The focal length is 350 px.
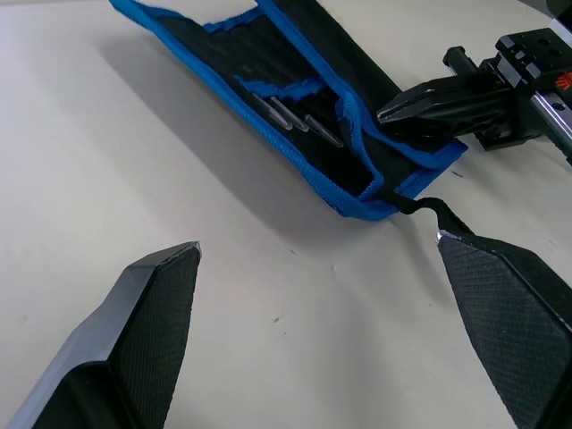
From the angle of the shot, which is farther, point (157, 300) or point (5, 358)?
point (5, 358)

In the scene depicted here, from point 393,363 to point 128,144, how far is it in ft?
0.488

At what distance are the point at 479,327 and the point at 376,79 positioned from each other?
183 millimetres

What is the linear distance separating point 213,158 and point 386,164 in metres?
0.093

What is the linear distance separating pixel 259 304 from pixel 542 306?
91 millimetres

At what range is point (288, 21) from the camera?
21.0 cm

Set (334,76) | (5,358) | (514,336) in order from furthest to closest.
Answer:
(334,76)
(5,358)
(514,336)

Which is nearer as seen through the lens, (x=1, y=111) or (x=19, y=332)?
(x=19, y=332)

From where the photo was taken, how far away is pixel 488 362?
0.255 ft

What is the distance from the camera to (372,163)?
187 mm

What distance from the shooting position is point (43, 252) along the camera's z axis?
122 millimetres

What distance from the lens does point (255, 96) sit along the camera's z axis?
0.589 feet

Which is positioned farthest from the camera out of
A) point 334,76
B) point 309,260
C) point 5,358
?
point 334,76

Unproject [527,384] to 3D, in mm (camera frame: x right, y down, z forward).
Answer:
(45, 32, 66)

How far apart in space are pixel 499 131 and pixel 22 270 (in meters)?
0.242

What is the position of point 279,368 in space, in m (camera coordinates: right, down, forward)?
(-0.003, 0.053, 0.120)

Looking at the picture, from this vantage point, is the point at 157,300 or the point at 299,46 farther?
the point at 299,46

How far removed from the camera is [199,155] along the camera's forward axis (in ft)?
0.561

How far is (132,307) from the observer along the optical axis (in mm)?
63

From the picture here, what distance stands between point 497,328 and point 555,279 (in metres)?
0.015

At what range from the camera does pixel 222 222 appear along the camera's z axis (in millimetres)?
150

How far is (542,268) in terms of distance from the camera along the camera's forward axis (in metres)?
0.071

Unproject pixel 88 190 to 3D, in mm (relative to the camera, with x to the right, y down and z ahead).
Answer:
(-81, -9, 143)
